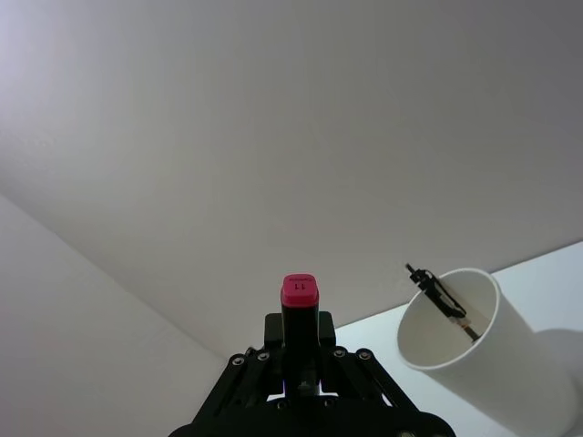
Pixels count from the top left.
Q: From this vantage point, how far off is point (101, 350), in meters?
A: ~0.724 meters
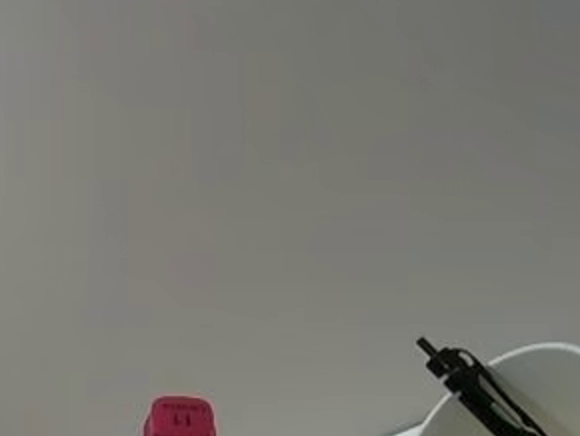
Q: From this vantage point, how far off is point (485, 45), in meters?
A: ~0.364 meters
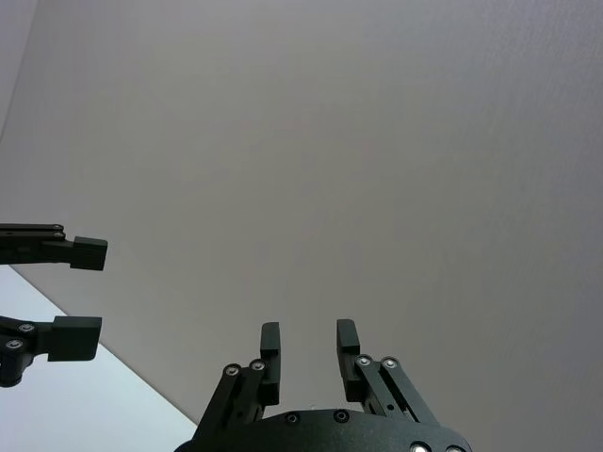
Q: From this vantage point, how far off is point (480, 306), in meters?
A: ~0.254 meters
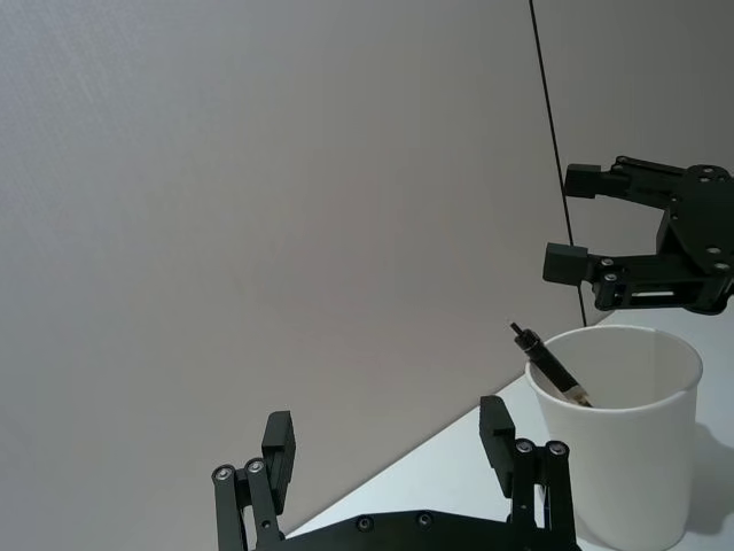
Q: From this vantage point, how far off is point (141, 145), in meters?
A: ~0.272 meters
